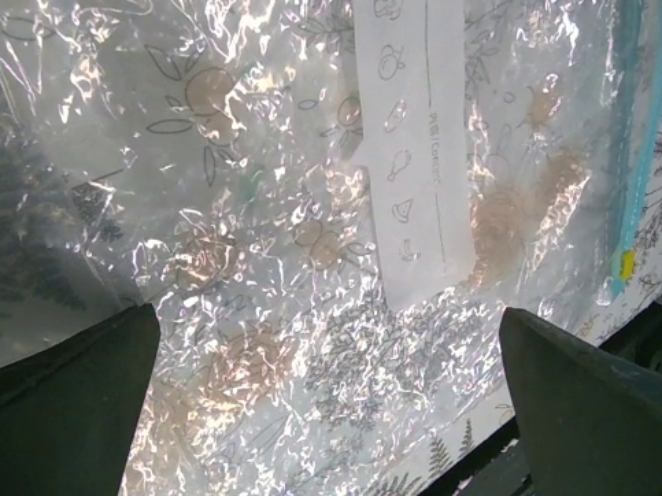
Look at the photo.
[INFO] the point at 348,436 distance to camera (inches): 9
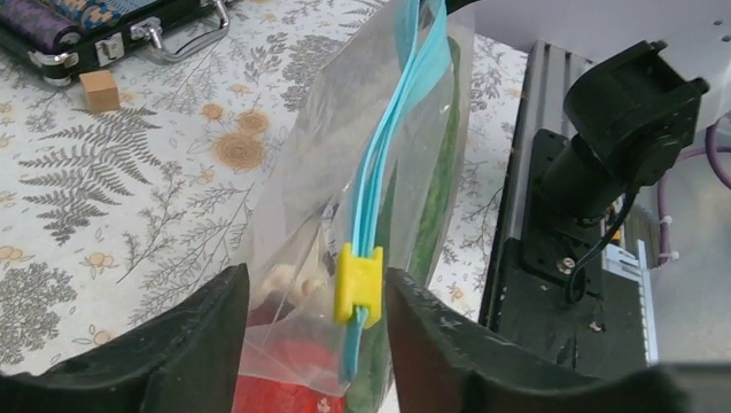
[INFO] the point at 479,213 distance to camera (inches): 18
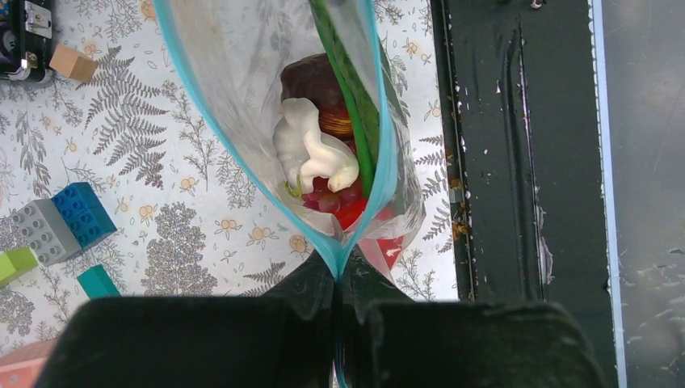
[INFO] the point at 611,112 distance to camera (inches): 12
